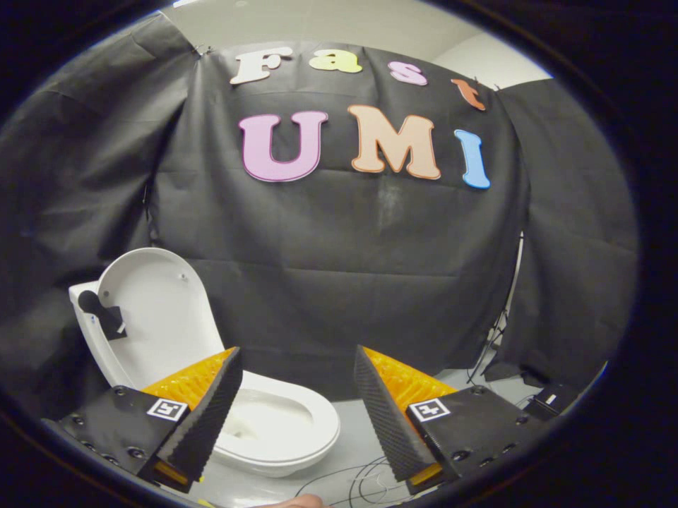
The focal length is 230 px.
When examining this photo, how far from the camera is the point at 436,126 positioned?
70.5 centimetres

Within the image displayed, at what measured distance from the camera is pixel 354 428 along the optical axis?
642 mm

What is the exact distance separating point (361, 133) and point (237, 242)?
0.598m

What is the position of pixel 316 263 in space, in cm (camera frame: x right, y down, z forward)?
(-7.1, 3.5, 73.9)

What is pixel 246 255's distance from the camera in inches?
28.63

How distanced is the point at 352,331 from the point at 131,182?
38.97 inches

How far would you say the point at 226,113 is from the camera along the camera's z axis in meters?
0.660

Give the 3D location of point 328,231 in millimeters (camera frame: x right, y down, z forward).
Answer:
(-34, -81, 731)

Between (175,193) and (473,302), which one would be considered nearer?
(175,193)

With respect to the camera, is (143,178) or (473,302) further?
(473,302)

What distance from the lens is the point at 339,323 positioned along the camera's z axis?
0.772 m

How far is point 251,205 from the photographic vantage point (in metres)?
0.712

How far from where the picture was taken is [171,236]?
2.203ft

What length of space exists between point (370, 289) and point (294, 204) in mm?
406

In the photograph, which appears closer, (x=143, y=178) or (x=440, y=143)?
(x=143, y=178)

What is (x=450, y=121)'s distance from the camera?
27.85 inches

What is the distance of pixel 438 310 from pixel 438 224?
35.7cm
